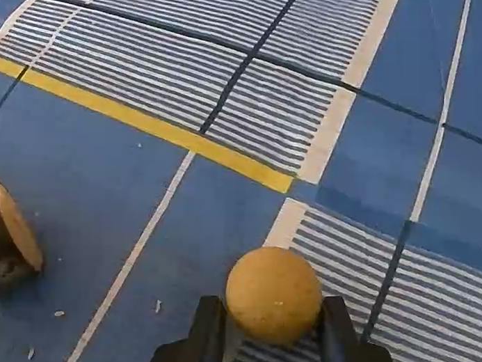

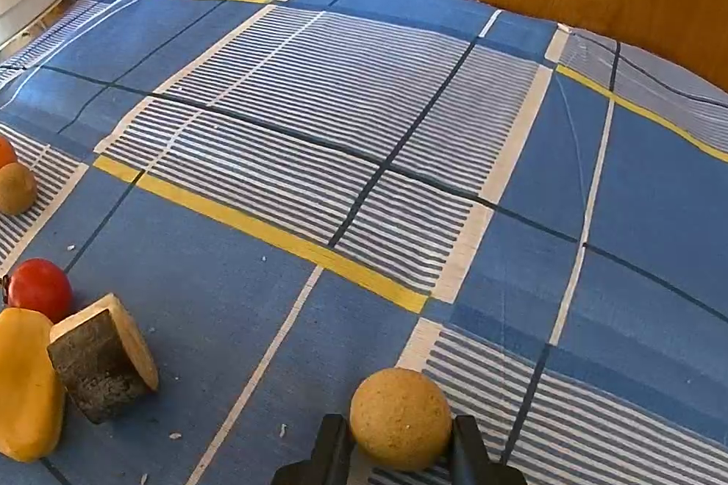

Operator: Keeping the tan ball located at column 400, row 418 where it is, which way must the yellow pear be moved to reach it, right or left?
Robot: Right.
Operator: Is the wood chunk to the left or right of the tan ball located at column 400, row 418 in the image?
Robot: Left.
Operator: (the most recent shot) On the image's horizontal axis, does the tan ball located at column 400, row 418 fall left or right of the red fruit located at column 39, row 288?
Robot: Right.
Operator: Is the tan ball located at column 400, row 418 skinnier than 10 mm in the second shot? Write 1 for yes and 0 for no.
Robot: 0
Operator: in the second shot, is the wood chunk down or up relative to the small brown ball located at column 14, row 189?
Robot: Down.
